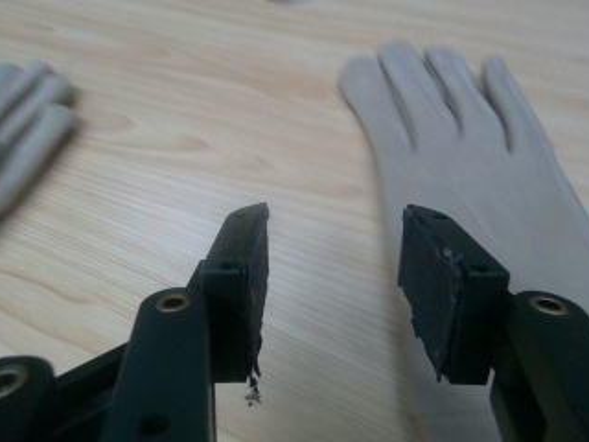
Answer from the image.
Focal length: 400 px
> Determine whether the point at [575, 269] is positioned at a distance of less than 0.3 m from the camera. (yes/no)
yes
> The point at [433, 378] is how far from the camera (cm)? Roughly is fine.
Maybe 14 cm.
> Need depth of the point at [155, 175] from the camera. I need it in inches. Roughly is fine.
Somewhere near 8 in.
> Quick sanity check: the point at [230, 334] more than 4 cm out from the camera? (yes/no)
yes
